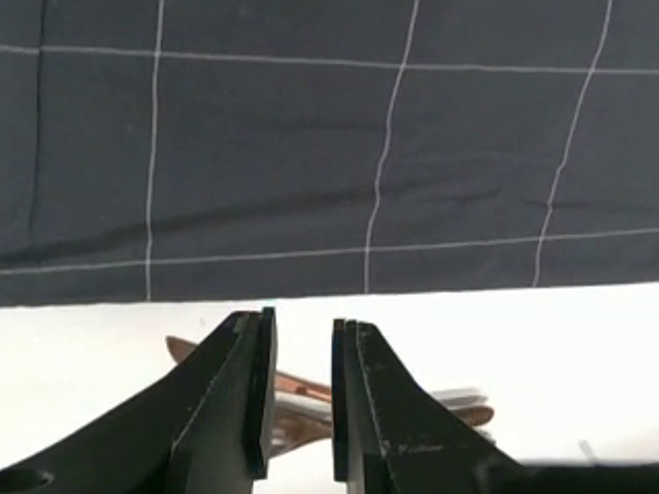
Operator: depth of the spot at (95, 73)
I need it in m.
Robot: 0.286 metres
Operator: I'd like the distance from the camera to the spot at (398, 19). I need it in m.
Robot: 0.319 metres
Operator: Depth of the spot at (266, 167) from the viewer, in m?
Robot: 0.330 metres
